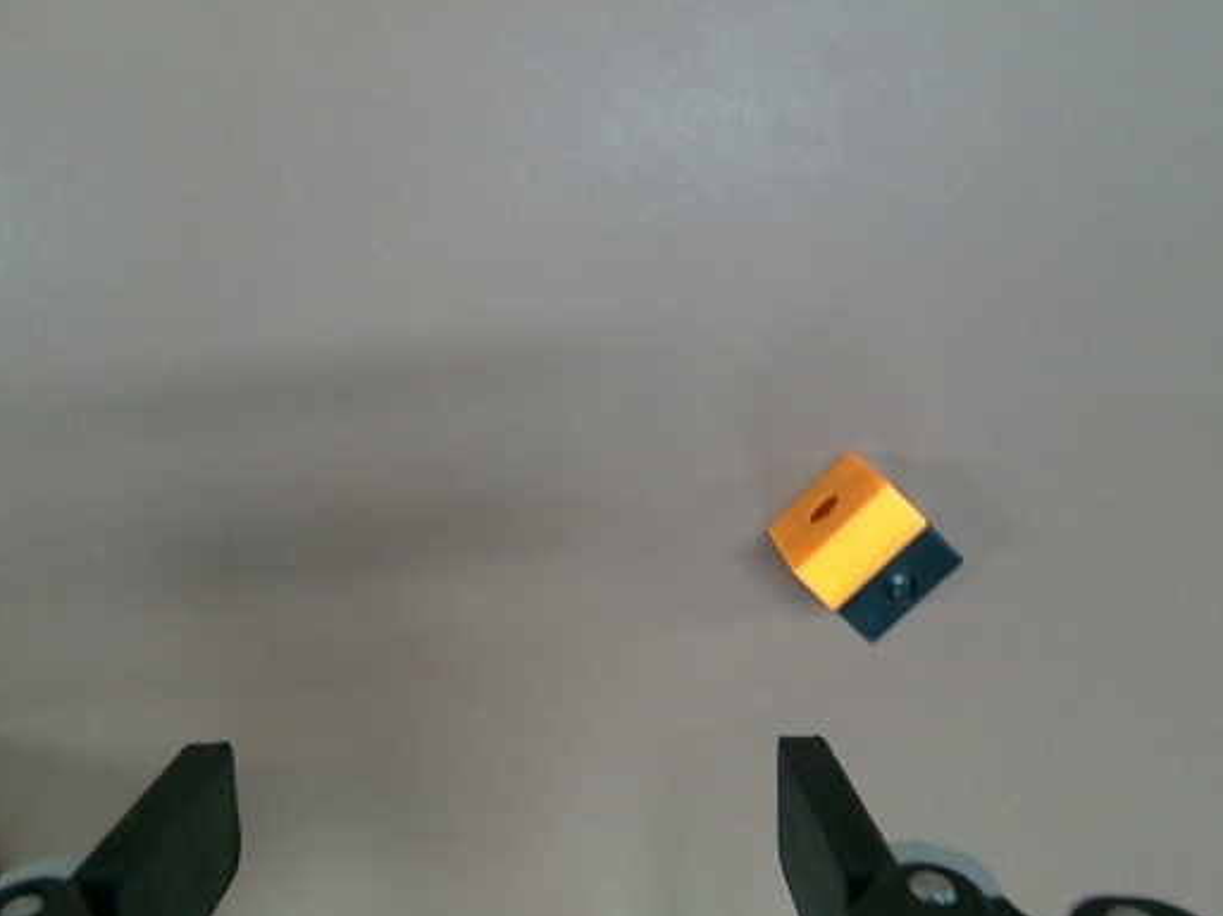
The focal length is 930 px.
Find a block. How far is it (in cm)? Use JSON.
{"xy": [857, 542], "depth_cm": 50.6}
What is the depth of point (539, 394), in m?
0.564
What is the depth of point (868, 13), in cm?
51.6
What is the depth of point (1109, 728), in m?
0.615
